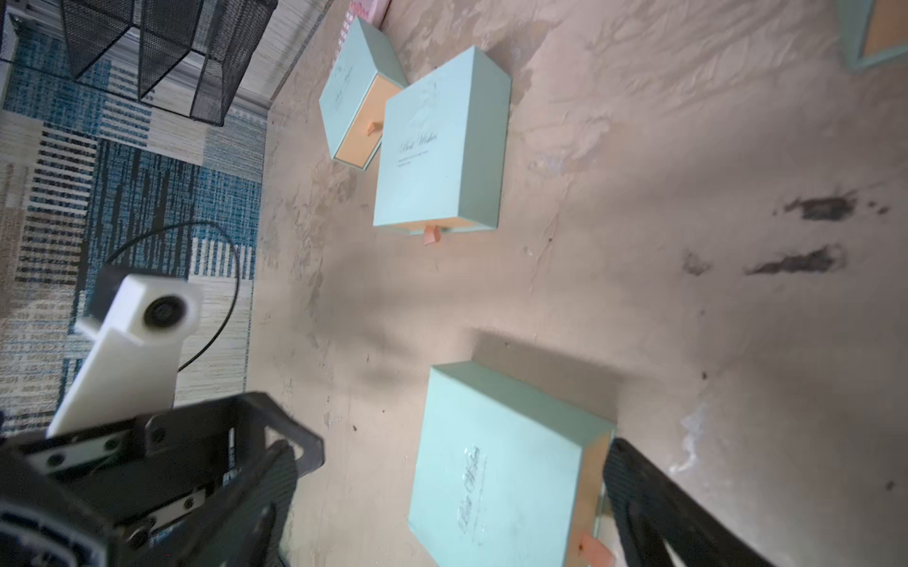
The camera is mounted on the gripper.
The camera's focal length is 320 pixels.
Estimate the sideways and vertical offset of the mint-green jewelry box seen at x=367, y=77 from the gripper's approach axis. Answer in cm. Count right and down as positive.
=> -7.3, -11.2
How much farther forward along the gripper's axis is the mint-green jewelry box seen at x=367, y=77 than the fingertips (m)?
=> 0.257
